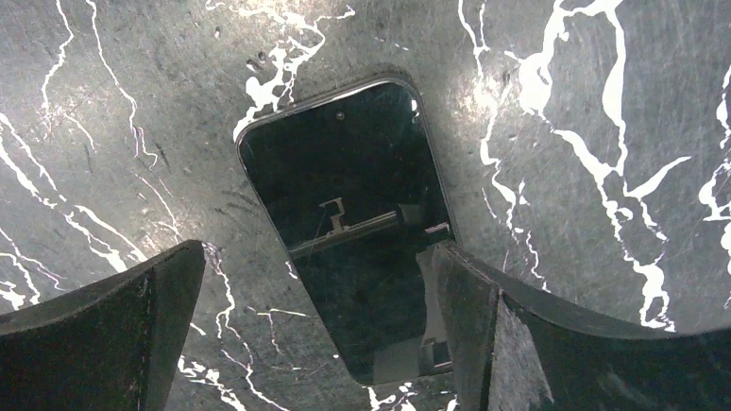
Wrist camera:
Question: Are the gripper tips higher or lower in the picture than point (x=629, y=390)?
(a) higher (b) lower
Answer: (a) higher

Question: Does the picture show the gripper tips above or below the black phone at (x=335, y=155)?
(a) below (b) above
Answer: (a) below

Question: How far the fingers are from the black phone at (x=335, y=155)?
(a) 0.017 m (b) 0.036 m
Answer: (b) 0.036 m

